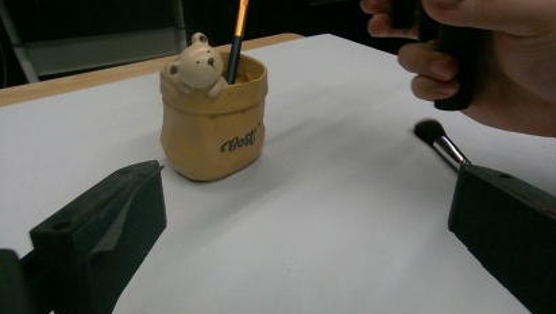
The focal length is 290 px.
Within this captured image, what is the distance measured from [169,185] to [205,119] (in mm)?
64

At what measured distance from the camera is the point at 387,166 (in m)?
0.267

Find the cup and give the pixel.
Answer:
(213, 120)

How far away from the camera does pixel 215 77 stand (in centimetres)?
17.7

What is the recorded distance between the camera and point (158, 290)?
0.157 metres

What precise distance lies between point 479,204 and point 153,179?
3.54 inches

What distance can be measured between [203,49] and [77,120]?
18.8cm

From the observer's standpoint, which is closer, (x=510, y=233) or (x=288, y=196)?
(x=510, y=233)

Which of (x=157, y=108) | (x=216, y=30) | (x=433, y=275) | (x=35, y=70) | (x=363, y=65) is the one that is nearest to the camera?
(x=433, y=275)

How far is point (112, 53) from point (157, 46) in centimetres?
24.0

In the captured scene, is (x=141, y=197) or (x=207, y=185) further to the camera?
(x=207, y=185)

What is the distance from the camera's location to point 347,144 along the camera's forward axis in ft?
0.950

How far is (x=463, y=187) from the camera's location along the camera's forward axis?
83mm

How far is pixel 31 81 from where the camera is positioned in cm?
129.6

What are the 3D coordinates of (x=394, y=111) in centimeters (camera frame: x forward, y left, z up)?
(35.9, -14.3, 5.6)

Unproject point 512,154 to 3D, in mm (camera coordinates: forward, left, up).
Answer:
(303, -244, 3)

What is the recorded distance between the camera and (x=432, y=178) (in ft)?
0.848

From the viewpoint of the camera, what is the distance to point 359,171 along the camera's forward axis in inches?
10.09
